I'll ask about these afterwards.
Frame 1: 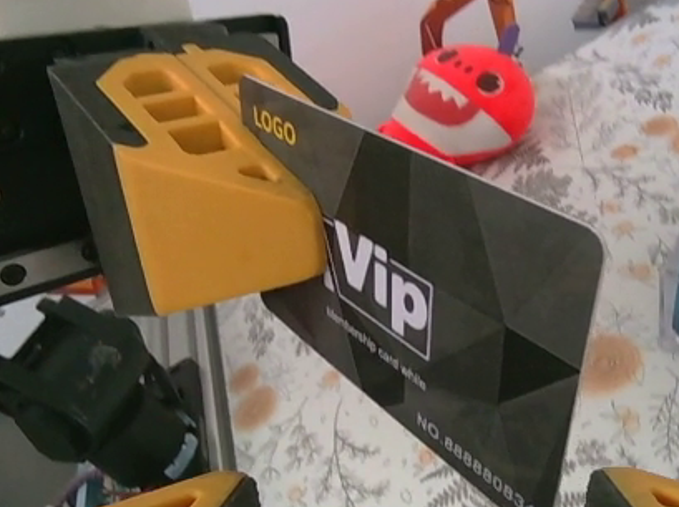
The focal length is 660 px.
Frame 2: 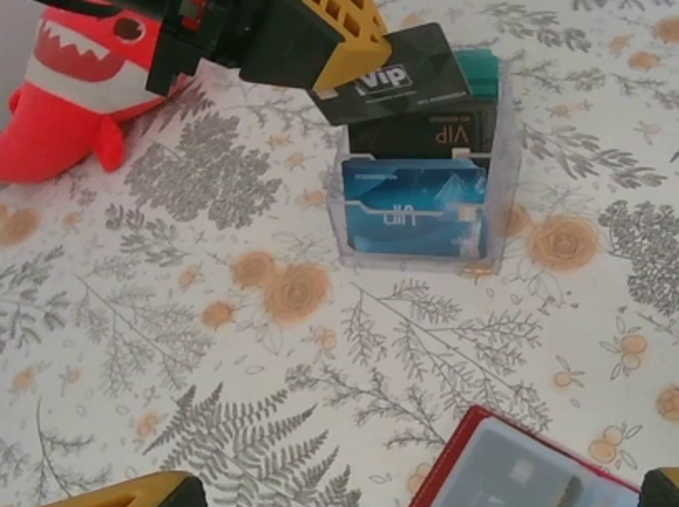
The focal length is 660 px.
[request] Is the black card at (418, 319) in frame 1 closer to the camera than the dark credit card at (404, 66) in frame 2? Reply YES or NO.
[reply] YES
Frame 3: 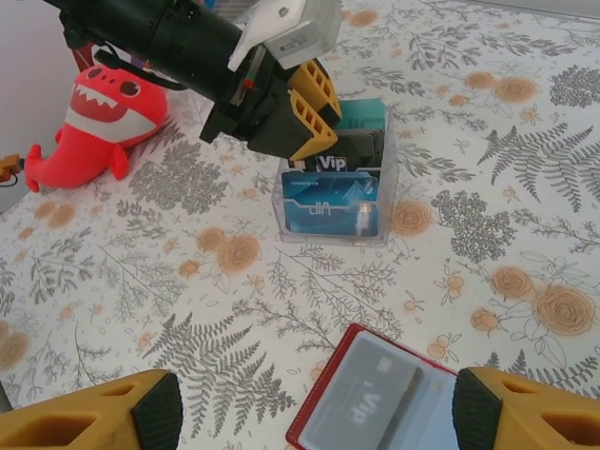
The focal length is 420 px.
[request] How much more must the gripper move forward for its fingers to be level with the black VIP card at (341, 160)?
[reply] about 31.5 cm
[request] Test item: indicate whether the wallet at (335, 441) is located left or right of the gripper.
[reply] right
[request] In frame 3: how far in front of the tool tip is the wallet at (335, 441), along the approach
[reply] about 13.3 cm
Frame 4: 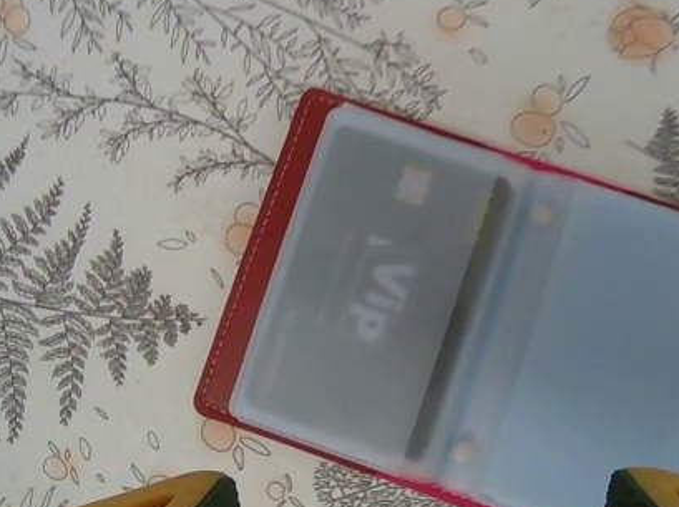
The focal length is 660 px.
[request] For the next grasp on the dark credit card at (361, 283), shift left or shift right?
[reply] left
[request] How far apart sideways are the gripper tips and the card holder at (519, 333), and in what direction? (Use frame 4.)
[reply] right by 2.8 cm
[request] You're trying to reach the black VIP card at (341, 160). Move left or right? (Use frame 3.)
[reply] right
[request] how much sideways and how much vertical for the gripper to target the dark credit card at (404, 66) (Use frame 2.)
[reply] left by 0.9 cm, then up by 1.5 cm
